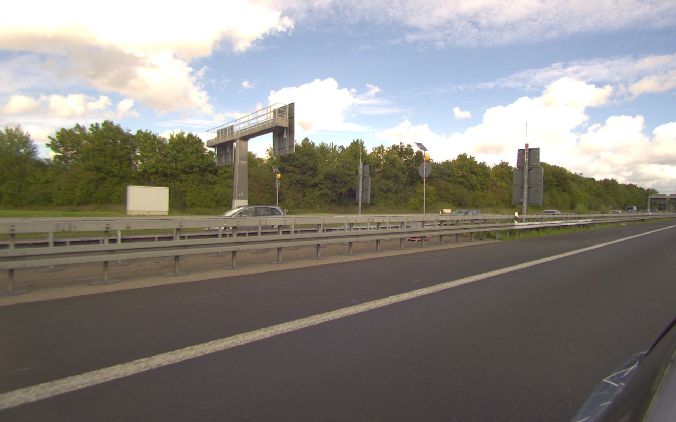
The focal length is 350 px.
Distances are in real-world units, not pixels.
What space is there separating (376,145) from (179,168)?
3656 centimetres

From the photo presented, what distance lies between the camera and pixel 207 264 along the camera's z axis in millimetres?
8873

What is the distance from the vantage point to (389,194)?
6042cm

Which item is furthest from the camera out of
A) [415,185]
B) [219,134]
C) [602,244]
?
[415,185]

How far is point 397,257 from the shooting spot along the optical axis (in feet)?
34.0

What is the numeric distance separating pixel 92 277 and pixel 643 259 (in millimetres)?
14496

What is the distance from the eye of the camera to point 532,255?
36.8 ft

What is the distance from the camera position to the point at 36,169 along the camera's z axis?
41.7m

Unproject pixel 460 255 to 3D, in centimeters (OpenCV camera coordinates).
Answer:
(402, 147, 1104)

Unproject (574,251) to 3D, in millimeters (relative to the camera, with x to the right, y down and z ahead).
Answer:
(8506, 1503, 12339)

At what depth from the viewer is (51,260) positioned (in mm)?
5942

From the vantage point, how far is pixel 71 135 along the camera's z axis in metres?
45.2

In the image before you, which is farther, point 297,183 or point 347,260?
point 297,183

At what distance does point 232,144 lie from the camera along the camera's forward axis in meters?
32.9

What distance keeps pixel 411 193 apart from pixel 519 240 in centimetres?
4654

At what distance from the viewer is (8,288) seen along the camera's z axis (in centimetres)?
598

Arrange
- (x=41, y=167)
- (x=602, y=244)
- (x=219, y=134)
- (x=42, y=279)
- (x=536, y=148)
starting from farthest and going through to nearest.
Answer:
(x=41, y=167)
(x=219, y=134)
(x=536, y=148)
(x=602, y=244)
(x=42, y=279)

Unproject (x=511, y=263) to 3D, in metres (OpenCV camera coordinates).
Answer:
(4.81, 1.47, 9.42)

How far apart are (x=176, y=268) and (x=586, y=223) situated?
32532mm

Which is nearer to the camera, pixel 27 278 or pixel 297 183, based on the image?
pixel 27 278

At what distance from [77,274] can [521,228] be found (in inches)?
847

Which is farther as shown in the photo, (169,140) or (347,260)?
(169,140)

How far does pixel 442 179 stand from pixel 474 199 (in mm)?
7750
